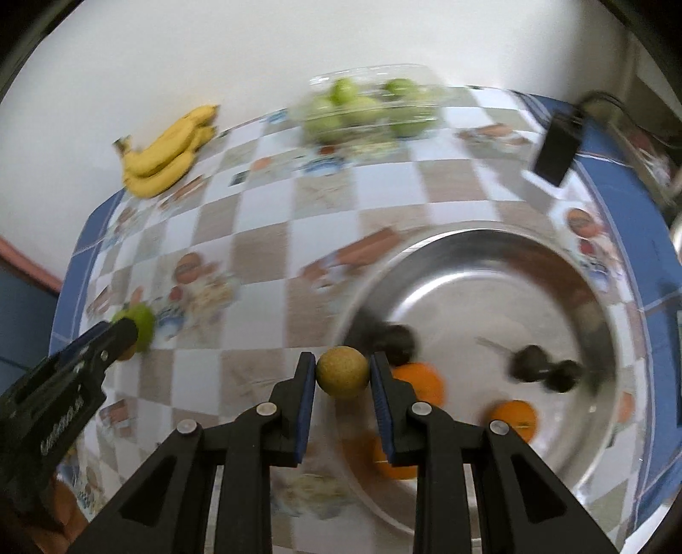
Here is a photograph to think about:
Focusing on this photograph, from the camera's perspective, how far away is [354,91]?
0.28 metres

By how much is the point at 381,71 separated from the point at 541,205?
0.28 m

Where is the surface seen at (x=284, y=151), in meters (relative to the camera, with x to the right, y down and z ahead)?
(-0.073, -0.185, 0.301)

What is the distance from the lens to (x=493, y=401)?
15.6cm

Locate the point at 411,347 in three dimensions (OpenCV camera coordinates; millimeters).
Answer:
(47, 36, 166)

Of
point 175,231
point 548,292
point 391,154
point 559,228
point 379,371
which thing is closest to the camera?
point 379,371

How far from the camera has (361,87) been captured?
28.3 centimetres

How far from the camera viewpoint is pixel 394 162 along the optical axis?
252 millimetres

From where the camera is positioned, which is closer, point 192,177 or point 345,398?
point 345,398

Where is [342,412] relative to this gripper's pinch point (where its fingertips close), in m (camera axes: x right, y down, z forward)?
(0.000, 0.041, 0.029)

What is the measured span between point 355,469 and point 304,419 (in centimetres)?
9.3

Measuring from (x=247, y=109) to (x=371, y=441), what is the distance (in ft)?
1.62

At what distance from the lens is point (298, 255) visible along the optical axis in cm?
23.5

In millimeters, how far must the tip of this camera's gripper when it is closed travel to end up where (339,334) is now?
40

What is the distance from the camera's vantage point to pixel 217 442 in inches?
2.55

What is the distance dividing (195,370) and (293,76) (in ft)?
1.41

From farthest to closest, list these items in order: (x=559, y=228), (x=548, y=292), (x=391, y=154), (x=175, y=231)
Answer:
(x=175, y=231) → (x=391, y=154) → (x=559, y=228) → (x=548, y=292)

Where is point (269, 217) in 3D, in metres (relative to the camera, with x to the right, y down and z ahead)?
(-0.074, -0.079, 0.259)

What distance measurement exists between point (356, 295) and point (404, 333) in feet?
0.14

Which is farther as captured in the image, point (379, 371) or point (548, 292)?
point (548, 292)

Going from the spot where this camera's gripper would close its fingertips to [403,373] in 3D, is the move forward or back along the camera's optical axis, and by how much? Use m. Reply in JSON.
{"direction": "forward", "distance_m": 0.025}

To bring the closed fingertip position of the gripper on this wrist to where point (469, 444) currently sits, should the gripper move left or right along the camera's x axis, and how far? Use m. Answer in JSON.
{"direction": "right", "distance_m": 0.040}

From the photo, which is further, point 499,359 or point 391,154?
point 391,154

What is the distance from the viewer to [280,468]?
0.17 metres

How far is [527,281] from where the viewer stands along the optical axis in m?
0.17

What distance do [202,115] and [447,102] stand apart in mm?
386

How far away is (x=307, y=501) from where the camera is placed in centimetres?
15.6
